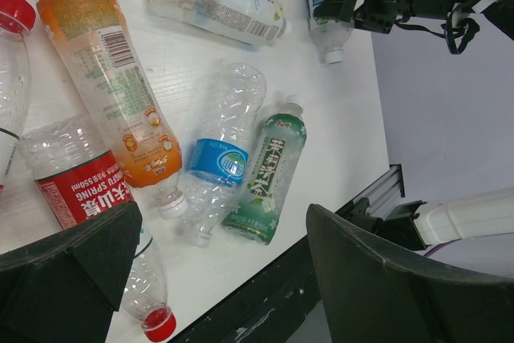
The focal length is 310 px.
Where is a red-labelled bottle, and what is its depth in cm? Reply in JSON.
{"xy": [78, 189], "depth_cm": 24.3}
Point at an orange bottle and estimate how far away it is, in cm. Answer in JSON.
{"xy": [118, 93], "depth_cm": 26.4}
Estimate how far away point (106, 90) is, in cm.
26.2
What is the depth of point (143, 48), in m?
0.34
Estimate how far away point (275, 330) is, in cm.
49.6
